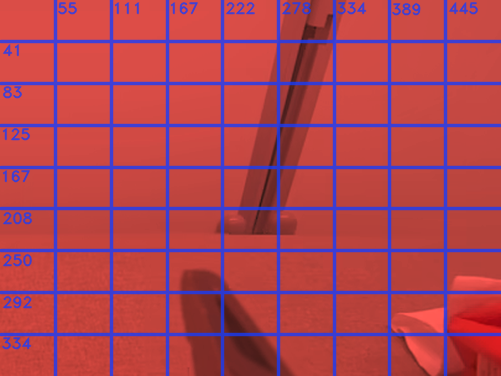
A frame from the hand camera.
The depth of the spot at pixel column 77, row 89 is 27.5 in.
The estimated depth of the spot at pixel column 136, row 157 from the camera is 30.1 in.
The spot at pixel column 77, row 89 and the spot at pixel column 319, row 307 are 15.9 in apart.
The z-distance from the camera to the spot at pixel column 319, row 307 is 17.5 in.
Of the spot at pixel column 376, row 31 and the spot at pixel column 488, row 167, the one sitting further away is the spot at pixel column 488, row 167.
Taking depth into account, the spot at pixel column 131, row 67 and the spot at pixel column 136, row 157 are 4.5 in apart.
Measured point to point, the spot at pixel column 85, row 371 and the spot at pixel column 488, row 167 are 30.7 in apart.
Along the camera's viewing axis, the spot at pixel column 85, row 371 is 12.9 in out.
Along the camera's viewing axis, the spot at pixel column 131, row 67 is 28.1 in out.
